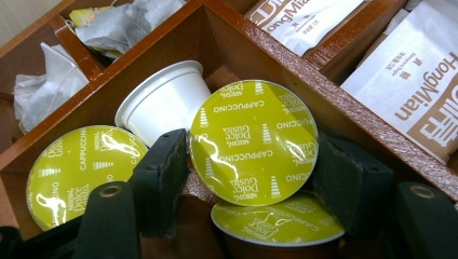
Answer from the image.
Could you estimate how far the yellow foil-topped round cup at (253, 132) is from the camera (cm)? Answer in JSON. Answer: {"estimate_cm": 10}
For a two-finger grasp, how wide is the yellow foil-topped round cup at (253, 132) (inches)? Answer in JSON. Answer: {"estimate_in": 2}
